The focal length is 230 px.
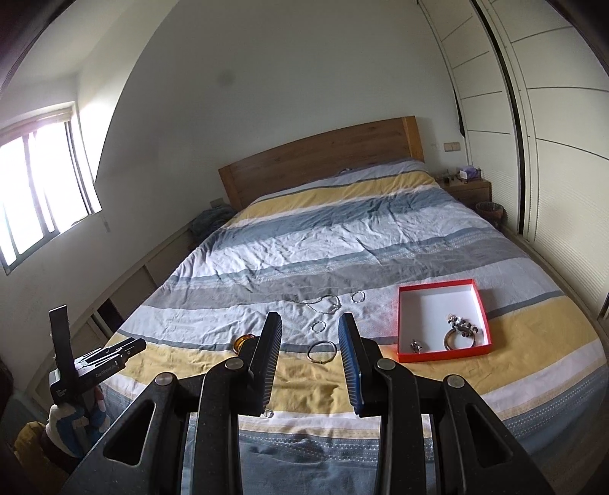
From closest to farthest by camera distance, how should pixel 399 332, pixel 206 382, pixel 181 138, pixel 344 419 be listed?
pixel 206 382 → pixel 344 419 → pixel 399 332 → pixel 181 138

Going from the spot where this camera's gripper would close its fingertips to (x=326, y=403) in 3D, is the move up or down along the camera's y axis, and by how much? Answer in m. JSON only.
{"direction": "down", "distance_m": 0.245}

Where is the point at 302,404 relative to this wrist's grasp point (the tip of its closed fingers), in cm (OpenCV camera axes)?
(-1.7, 25.3, 27.6)

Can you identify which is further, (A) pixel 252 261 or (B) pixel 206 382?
(A) pixel 252 261

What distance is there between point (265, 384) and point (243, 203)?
2281 millimetres

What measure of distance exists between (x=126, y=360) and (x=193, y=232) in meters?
2.14

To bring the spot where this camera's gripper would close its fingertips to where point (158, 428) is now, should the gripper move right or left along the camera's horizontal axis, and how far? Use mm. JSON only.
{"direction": "left", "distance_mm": 43}

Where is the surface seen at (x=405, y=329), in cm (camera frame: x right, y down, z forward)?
(22.3, 16.2, 49.7)

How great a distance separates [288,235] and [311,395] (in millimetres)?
917

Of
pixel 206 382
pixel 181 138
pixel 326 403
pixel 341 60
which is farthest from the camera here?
pixel 181 138

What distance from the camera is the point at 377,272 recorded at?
724 mm

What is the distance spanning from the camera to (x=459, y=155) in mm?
1700

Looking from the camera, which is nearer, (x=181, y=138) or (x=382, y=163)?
(x=382, y=163)

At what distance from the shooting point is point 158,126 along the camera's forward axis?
1725 mm

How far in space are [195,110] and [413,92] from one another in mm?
2052

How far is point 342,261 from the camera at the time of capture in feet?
2.81

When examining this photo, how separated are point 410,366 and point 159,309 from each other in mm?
1003

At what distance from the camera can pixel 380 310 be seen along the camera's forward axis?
57.7 centimetres

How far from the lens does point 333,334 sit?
56.0cm

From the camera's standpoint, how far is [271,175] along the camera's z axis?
2.01 metres

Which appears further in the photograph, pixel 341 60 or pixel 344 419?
pixel 341 60

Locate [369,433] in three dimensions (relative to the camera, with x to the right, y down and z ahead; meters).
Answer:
(0.100, 0.292, 0.305)

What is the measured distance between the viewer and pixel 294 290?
772 millimetres

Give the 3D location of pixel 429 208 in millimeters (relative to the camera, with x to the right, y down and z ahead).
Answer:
(597, -254, 1051)

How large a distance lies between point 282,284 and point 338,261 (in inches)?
8.81

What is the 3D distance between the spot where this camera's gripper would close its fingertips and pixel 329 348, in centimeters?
43.7

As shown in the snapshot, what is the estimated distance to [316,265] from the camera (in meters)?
0.88
